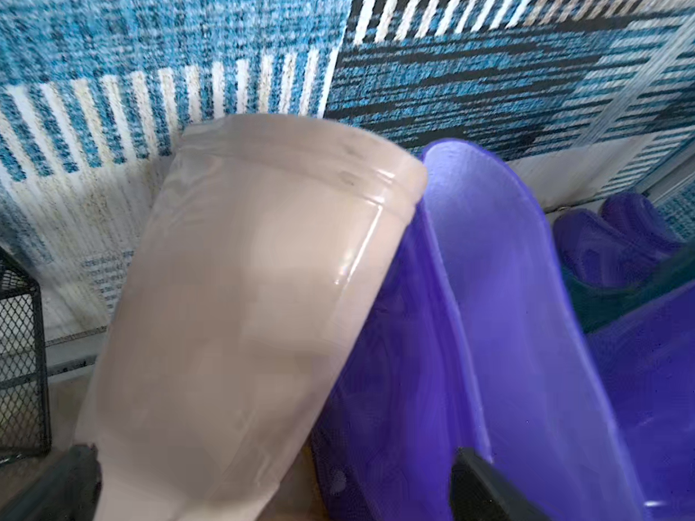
(1) Is the point at x=236, y=239 less than 3 inches from the camera? Format: JSON
Solution: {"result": false}
(2) For this image, determine the depth of the point at x=85, y=488. [inches] Format: JSON
Solution: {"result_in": 3}
(3) How far away does the back wall at x=162, y=13 sit from the point where this was shot (inches)? Format: JSON
Solution: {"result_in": 6}
(4) What's the depth to the leaning beige boot at x=249, y=286 (inches)? Format: JSON
Solution: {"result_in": 5}
(5) Tell me how far into the scene the point at x=228, y=485 sits, measured from the camera. [inches] Format: JSON
Solution: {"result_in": 5}
(6) Measure how far the leaning beige boot at x=249, y=286 and the back wall at x=162, y=13 are from each other. [inches] Format: JSON
Solution: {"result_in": 5}
(7) Checking: how far is the point at x=275, y=275 from my camera right now (inches)? Format: JSON
Solution: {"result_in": 5}
(8) is the point at x=64, y=99 behind the point at x=402, y=192 depth-wise
Format: JSON
Solution: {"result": true}
